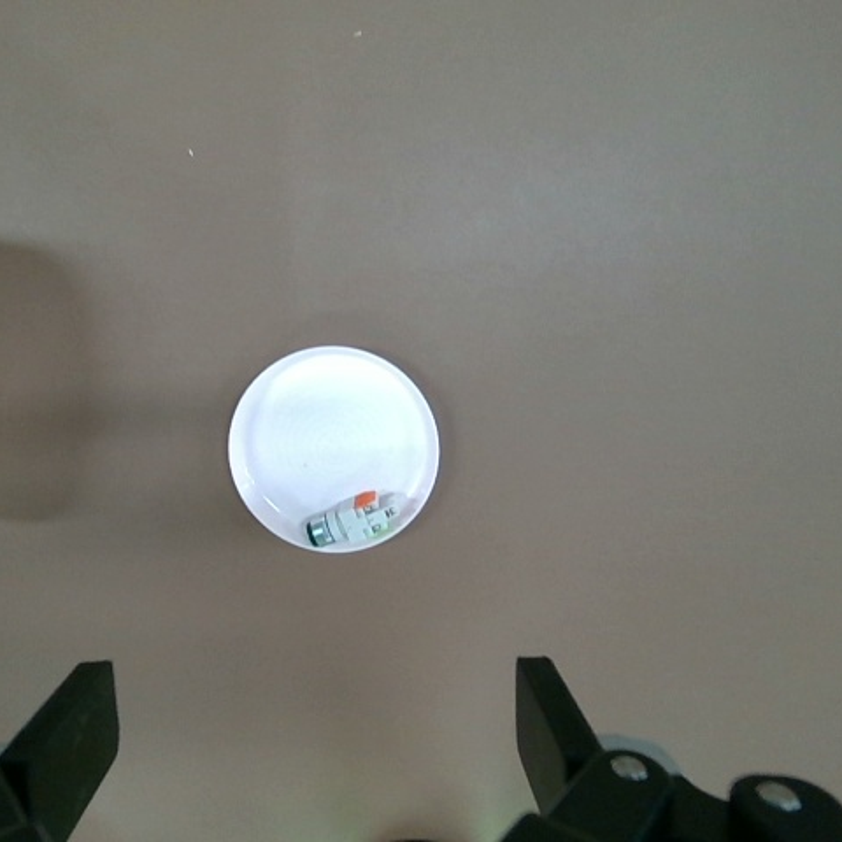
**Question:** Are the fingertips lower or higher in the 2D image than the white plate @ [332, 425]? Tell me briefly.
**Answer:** The fingertips are lower in the 2D image.

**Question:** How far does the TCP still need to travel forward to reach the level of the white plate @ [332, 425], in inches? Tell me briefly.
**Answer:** Around 17.4 in forward.

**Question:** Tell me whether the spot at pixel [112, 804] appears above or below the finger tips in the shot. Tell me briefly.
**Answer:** The spot at pixel [112, 804] appears below the finger tips in the shot.

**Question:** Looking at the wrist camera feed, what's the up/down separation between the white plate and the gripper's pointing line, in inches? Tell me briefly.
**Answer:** A correction of 0.3 in up.

